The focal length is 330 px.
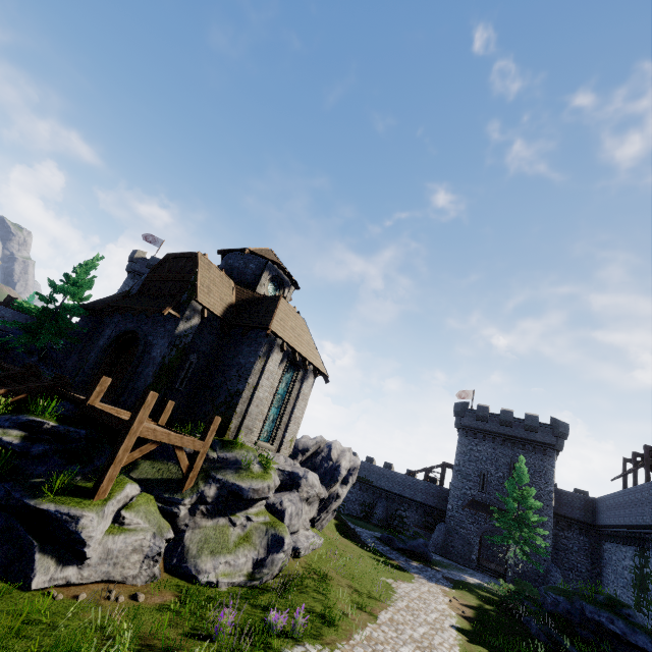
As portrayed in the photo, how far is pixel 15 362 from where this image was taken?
22.1 metres

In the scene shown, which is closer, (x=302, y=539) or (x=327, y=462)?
(x=302, y=539)

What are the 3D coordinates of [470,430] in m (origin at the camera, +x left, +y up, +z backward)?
(-17.69, -12.81, -40.00)

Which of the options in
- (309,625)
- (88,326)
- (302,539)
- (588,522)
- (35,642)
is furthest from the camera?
(588,522)

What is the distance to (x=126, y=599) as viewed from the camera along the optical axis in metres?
8.49

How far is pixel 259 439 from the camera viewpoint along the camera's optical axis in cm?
1727

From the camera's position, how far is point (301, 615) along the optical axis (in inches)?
382

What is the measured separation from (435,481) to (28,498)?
46.9 metres

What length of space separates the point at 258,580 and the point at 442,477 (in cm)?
3710

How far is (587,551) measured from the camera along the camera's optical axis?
33000 millimetres

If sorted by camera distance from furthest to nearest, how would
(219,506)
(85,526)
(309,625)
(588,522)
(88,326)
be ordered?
(588,522), (88,326), (219,506), (309,625), (85,526)

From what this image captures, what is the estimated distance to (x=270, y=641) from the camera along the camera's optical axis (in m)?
8.86

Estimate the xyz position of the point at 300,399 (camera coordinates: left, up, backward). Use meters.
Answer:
(1.60, -4.54, -20.03)

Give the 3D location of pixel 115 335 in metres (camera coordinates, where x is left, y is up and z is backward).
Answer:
(11.38, -0.52, -17.64)

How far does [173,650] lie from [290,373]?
13209mm

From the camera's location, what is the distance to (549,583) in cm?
3083

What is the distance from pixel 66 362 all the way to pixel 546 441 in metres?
46.5

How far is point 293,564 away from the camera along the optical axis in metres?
13.8

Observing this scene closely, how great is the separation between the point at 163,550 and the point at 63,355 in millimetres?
22977

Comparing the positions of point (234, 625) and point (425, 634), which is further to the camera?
point (425, 634)

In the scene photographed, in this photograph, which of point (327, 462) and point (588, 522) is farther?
point (588, 522)

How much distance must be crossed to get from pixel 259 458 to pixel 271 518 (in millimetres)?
2867

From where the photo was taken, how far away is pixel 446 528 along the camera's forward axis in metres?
36.3
